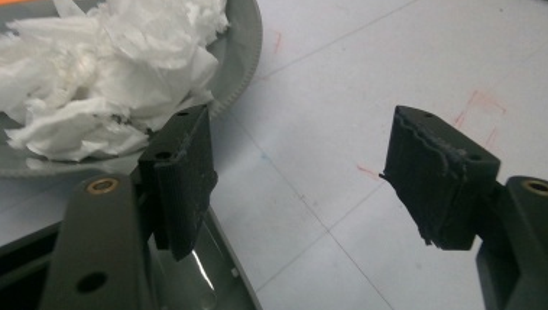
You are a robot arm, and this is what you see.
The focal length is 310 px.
Of the point at [32, 9] and the point at [347, 226], which is a longer way from the camera? -> The point at [32, 9].
How far into the scene is the point at [289, 277], counting from the camera in centimeters? -> 13.8cm.
Could you tell me how far apart the point at [32, 9] and the point at [301, 96] really are in centimeters? -> 16.6cm.
